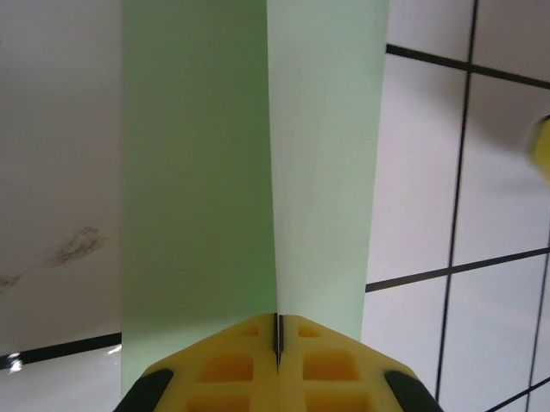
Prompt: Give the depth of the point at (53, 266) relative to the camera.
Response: 9.3 centimetres.

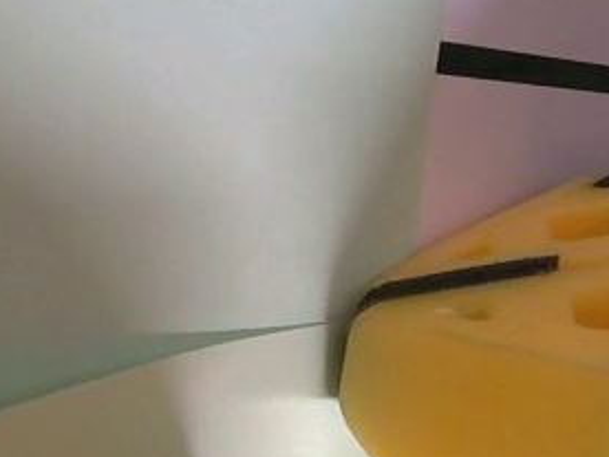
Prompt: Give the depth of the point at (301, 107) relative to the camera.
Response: 9.7 centimetres.

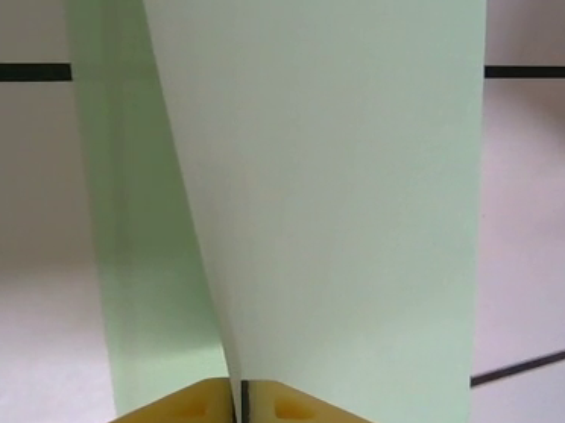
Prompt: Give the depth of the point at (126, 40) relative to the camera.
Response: 13.4 centimetres.

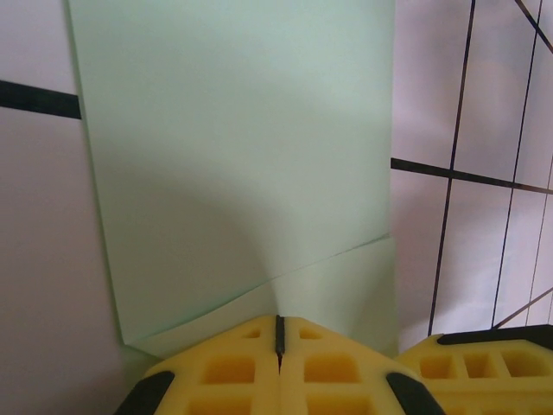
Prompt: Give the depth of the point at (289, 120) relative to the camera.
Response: 9.0 centimetres.

